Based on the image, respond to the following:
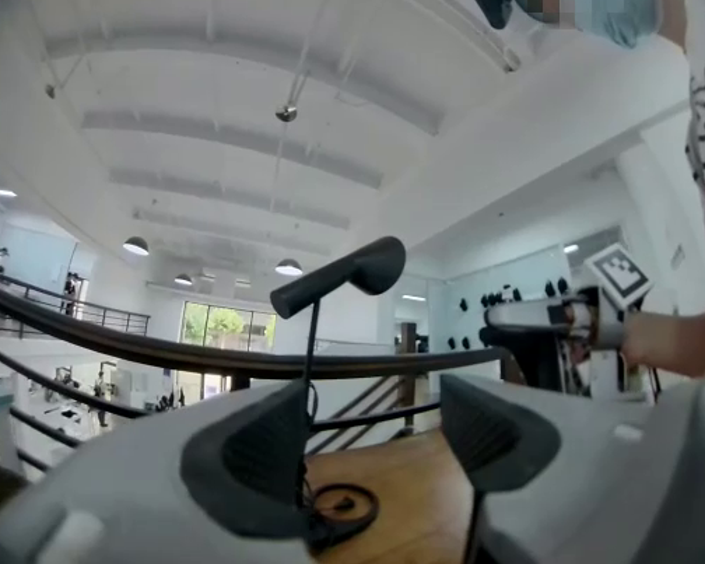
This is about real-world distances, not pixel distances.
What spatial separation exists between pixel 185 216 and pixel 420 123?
5.731m

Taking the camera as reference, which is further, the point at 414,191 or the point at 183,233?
the point at 183,233

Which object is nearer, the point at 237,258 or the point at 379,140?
the point at 379,140

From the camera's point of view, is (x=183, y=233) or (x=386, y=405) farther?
(x=183, y=233)

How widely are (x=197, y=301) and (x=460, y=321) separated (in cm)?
768.4

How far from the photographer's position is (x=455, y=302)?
4577mm

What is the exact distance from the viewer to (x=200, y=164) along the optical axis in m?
3.324

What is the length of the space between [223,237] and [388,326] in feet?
15.813

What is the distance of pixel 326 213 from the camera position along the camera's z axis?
4.928 meters

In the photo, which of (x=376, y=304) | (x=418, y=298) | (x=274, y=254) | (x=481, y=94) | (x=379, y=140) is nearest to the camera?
(x=481, y=94)

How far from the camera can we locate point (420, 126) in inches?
95.18

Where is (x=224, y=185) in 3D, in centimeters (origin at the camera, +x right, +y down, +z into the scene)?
(-280.4, -207.3, 398.5)

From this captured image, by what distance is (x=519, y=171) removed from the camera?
1.528 meters

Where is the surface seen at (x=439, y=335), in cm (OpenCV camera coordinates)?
(203.9, 126.3, 463.6)

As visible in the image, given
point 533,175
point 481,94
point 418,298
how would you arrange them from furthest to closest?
point 418,298 → point 481,94 → point 533,175

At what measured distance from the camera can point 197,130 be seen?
264.0 centimetres

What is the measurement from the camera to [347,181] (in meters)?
3.841

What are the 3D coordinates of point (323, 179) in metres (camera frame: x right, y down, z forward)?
(-0.570, -1.974, 3.822)

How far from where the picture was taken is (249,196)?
14.364 ft

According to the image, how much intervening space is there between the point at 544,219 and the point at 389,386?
371.7cm

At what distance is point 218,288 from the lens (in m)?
6.316

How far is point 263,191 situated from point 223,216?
4.655ft

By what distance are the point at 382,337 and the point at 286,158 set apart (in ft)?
12.160
